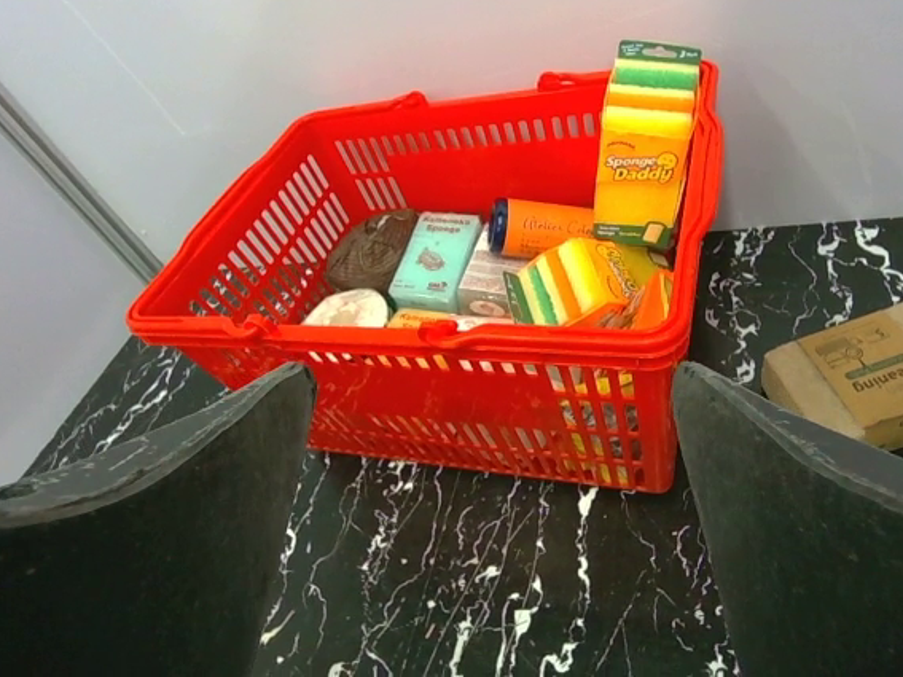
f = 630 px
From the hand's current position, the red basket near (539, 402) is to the right.
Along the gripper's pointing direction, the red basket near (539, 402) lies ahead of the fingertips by 146 millimetres.
